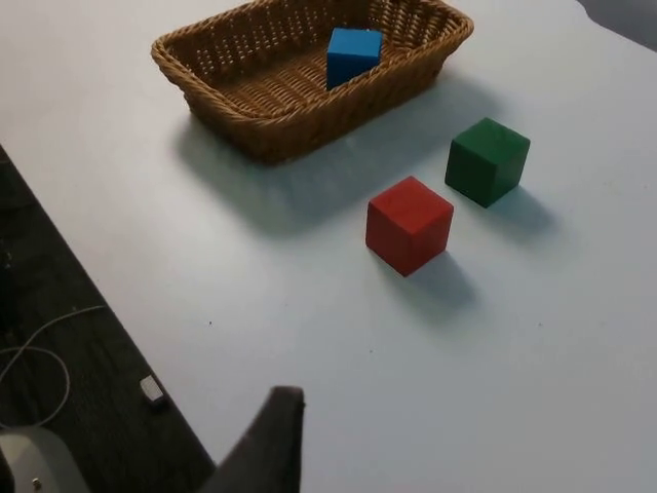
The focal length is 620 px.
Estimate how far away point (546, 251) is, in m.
0.532
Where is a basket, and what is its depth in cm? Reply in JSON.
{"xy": [247, 66], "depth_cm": 69.3}
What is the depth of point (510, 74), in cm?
71.4
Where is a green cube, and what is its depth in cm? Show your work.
Position in the image: (489, 153)
Edge pixels: (468, 196), (503, 126)
Apparent size = √((503 - 468)² + (196 - 126)²) = 78 px
Actual size ≈ 6.8 cm
Distance from the camera = focal length × actual size / apparent size = 620 × 6.8 / 78 = 54.1 cm
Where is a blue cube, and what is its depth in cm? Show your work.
Position in the image: (354, 48)
Edge pixels: (326, 57), (379, 61)
Apparent size = √((379 - 326)² + (61 - 57)²) = 53 px
Actual size ≈ 5.2 cm
Distance from the camera = focal length × actual size / apparent size = 620 × 5.2 / 53 = 60.8 cm
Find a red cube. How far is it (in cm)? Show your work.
Position in the image: (409, 218)
Edge pixels: (380, 256), (435, 193)
Apparent size = √((435 - 380)² + (256 - 193)²) = 84 px
Actual size ≈ 6.7 cm
Distance from the camera = focal length × actual size / apparent size = 620 × 6.7 / 84 = 49.5 cm
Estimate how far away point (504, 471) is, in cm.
40.3
